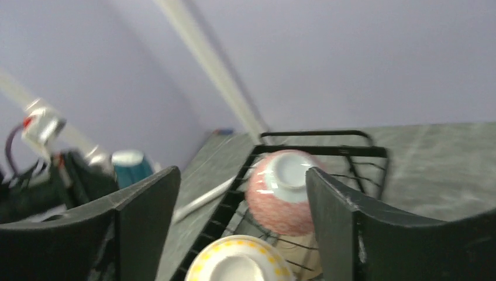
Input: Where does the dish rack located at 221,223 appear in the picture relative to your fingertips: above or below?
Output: below
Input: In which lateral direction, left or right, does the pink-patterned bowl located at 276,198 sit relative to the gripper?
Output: right
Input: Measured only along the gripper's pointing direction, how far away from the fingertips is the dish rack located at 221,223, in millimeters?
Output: approximately 58 millimeters
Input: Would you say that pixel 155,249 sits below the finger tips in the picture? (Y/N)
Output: Y
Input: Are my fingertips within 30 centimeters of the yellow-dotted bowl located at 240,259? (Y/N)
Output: Y
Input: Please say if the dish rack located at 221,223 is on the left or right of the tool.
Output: left
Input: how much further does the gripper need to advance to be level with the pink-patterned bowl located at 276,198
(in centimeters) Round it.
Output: approximately 5 centimeters
